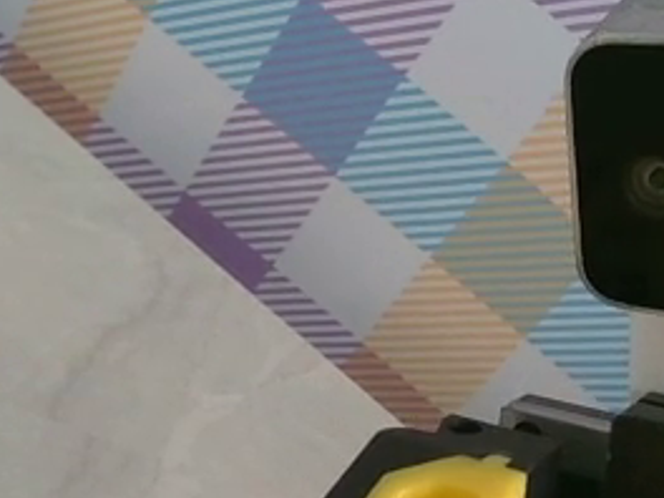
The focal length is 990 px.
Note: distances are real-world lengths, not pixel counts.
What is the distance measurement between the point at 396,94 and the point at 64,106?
271mm

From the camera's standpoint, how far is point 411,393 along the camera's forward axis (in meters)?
0.734

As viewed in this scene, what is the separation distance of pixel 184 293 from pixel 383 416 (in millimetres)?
155

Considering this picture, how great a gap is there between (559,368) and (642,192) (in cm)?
56.4

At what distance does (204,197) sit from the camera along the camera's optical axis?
0.760m

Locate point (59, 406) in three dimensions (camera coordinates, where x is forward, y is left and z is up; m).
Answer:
(0.508, 0.140, -0.081)

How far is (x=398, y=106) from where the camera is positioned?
0.682 meters

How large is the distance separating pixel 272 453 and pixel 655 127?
0.465 meters

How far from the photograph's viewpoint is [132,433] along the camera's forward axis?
1.706 ft

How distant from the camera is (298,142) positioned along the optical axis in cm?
71.8

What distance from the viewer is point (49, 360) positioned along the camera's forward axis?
1.736 ft

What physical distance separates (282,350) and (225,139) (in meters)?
0.176

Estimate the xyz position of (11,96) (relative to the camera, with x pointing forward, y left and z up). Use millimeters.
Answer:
(703, 219, 102)

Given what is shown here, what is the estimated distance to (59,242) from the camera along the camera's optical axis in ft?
2.001

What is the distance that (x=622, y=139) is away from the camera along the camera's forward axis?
13.6 cm

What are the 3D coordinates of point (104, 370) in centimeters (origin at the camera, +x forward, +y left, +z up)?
(54.6, 12.5, -6.8)

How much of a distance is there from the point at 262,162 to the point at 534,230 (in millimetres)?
204

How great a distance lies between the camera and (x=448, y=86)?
0.664 metres
